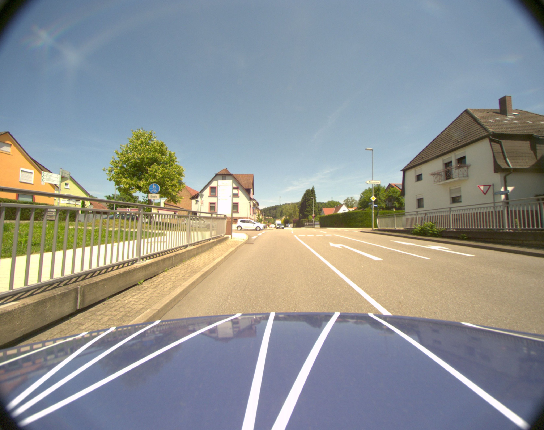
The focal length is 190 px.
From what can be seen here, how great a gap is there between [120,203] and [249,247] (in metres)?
54.0

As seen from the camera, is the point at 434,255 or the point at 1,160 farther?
the point at 1,160

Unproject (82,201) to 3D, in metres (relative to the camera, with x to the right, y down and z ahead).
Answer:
(-42.59, -3.43, 42.65)

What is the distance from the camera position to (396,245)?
1027cm

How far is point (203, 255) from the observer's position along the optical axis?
7.58m

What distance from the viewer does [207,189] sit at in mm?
33786

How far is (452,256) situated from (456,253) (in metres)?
0.99

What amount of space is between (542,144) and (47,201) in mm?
47866

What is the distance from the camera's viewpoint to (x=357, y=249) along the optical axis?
30.3 feet

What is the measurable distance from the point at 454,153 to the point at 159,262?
2249cm

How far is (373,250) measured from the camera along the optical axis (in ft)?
29.5

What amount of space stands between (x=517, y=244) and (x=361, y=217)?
24929 millimetres

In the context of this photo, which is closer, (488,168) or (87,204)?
(488,168)

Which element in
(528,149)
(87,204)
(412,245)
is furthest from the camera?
(87,204)

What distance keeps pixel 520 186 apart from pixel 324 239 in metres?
13.8

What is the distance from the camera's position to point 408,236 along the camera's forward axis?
13.3 m

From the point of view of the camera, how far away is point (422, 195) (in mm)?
19639

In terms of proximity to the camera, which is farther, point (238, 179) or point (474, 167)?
point (238, 179)

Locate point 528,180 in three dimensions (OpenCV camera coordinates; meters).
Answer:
(17.67, -2.51, 13.18)

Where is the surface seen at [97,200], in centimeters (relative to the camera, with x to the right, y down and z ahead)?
(-5132, -486, 5574)

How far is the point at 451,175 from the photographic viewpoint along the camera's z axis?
17.9m

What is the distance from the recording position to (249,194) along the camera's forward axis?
114 feet

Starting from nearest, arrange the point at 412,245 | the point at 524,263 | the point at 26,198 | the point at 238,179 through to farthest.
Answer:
the point at 524,263 < the point at 412,245 < the point at 26,198 < the point at 238,179
